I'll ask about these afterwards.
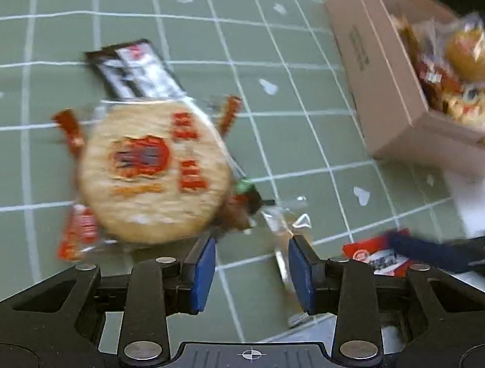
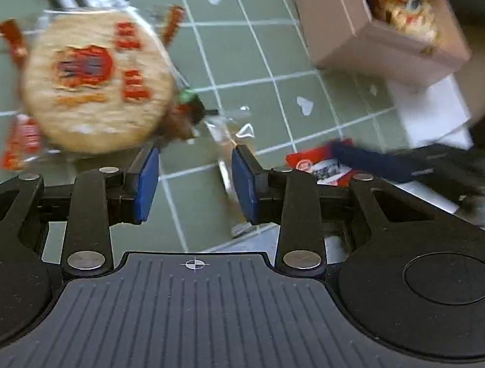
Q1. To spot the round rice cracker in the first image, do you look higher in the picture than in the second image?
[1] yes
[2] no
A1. [2]

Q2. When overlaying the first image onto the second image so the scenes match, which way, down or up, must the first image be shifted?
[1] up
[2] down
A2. [1]

